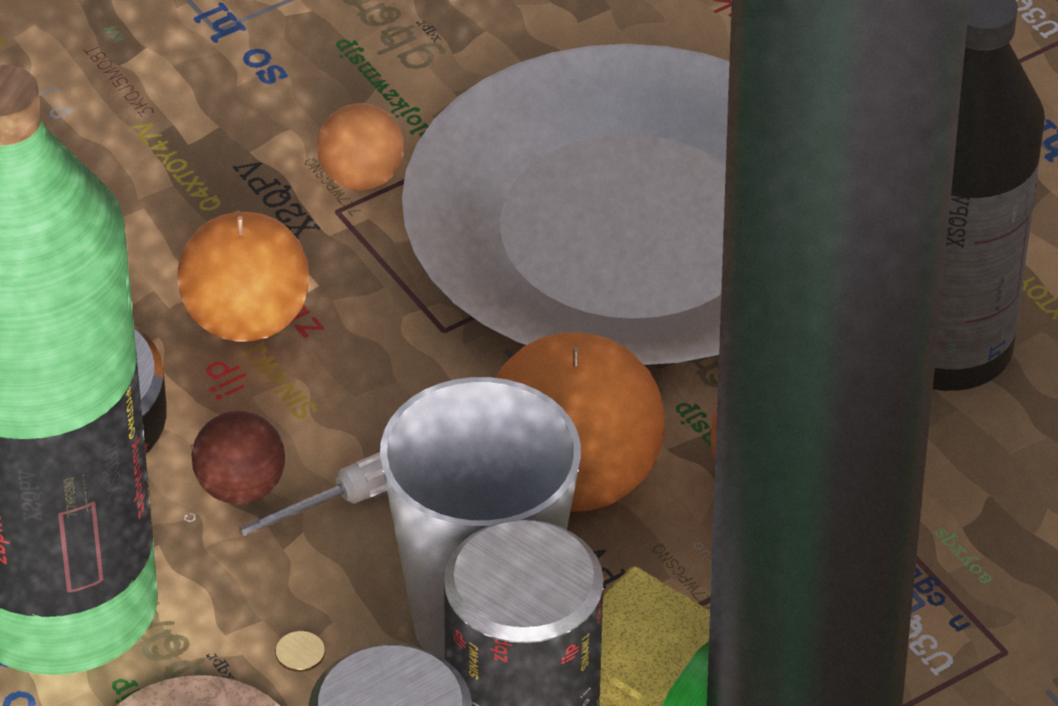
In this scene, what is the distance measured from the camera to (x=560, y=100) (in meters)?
2.045

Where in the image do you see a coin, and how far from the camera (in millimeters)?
(300, 651), 1812 millimeters

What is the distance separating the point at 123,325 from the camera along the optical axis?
168.7 cm

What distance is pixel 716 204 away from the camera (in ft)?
6.582

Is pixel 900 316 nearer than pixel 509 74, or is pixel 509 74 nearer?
pixel 900 316

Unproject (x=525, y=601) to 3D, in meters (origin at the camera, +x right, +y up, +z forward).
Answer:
(-0.002, -0.102, 1.676)

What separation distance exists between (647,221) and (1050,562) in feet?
0.918

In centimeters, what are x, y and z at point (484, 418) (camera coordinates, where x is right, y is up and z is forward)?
(-1.9, -2.9, 178.5)

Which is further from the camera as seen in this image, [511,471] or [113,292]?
[511,471]

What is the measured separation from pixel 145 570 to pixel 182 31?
0.397 metres

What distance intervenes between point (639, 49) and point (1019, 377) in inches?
10.72

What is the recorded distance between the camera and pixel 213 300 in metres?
1.909

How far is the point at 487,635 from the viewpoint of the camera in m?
1.669

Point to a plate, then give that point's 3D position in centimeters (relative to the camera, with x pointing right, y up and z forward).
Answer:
[582, 198], at (2.6, 7.6, 200.8)

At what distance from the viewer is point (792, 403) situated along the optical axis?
54.17 inches

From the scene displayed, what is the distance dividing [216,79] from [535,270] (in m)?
0.214

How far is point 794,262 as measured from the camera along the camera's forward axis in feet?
4.346

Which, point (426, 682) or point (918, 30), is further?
point (426, 682)

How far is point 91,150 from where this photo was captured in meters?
2.035
